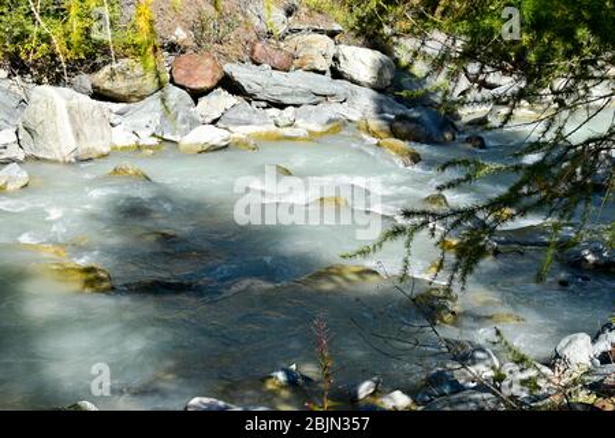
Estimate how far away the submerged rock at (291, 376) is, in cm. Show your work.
Endpoints: (269, 375), (313, 380)
Physical size ≈ 34.4 cm
Size in pixels = sqrt((313 - 269)^2 + (380 - 375)^2) = 44 px
Focal length ≈ 640 px
Distance from the camera = focal length * physical size / size in pixels = 640 * 34.4 / 44 = 500.4 cm
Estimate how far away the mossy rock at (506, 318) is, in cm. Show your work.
Endpoints: (487, 318), (524, 318)
Physical size ≈ 36.7 cm
Size in pixels = 524 - 487 = 37 px
Distance from the camera = focal length * physical size / size in pixels = 640 * 36.7 / 37 = 634.8 cm
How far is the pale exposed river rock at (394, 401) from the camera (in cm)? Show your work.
Endpoints: (379, 400), (413, 401)
Physical size ≈ 25.0 cm
Size in pixels = sqrt((413 - 379)^2 + (401 - 400)^2) = 34 px
Distance from the camera = focal length * physical size / size in pixels = 640 * 25.0 / 34 = 470.6 cm
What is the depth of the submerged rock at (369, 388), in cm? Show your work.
Endpoints: (355, 396), (381, 380)
Physical size ≈ 23.0 cm
Size in pixels = sqrt((381 - 355)^2 + (396 - 380)^2) = 31 px
Distance from the camera = focal length * physical size / size in pixels = 640 * 23.0 / 31 = 474.8 cm
